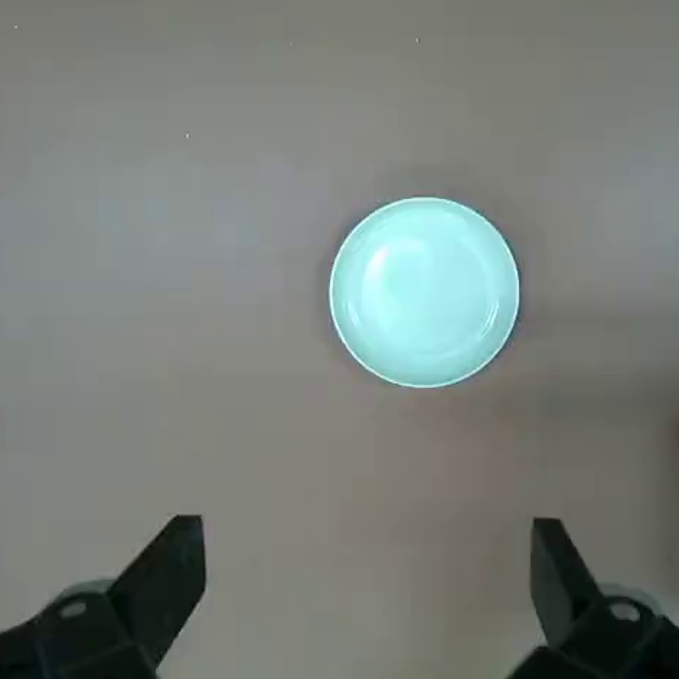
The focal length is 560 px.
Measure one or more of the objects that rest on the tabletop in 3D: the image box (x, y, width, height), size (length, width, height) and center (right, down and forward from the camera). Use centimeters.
- light green plate: [330, 198, 189, 190]; [19.6, 19.5, 1.9]; [9.1, -4.9, 59.7] cm

